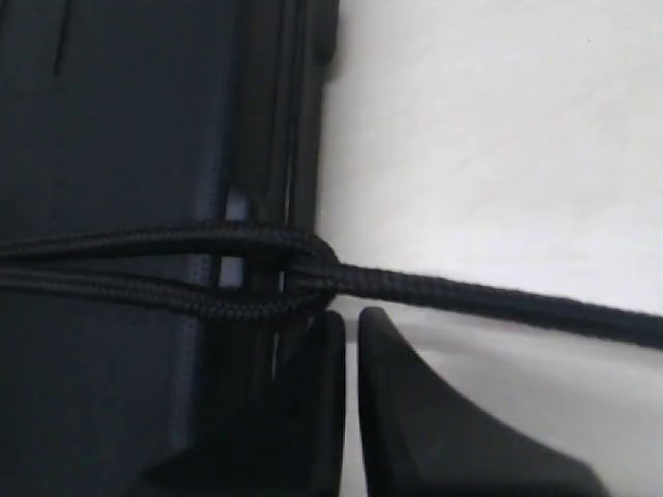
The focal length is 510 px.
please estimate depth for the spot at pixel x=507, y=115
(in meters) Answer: 0.164m
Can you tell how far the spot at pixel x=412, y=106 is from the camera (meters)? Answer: 0.179m
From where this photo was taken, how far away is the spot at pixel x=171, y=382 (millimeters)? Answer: 117mm
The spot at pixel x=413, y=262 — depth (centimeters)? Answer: 16.5cm
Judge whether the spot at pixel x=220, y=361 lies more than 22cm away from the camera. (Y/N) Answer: N
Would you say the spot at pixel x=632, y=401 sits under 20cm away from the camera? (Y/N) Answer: Y
